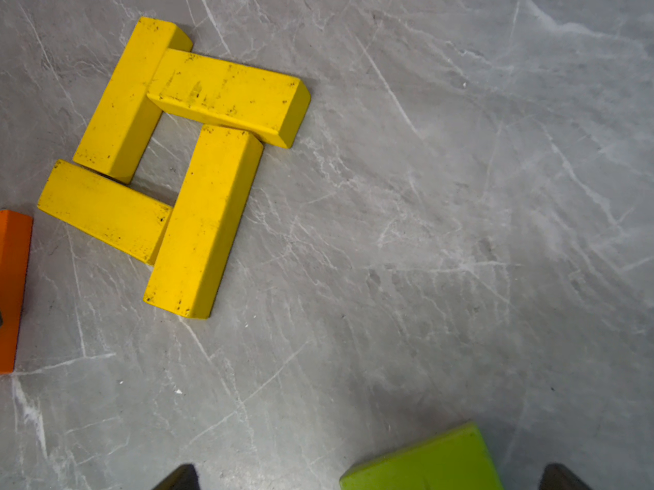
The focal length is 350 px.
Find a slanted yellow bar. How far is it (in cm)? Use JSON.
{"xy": [192, 259], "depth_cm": 16.9}
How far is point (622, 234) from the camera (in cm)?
14.0
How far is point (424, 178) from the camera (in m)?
0.16
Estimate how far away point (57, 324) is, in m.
0.20
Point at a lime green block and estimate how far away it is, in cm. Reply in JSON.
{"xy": [429, 489], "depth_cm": 13.0}
